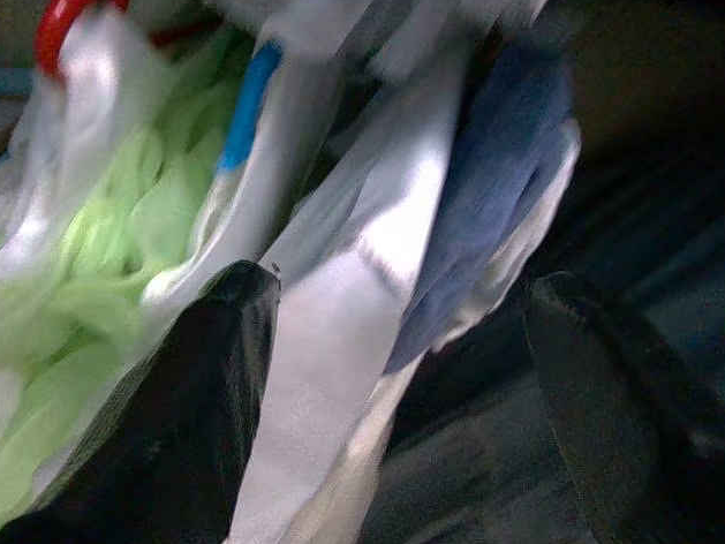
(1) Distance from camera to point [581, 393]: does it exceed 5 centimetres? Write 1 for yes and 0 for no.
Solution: 1
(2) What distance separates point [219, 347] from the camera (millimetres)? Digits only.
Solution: 68
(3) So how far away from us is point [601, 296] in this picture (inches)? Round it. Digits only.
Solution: 3
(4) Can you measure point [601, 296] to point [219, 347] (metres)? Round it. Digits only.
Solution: 0.06
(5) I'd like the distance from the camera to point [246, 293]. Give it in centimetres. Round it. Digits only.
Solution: 8
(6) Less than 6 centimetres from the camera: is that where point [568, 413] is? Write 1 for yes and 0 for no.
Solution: 0
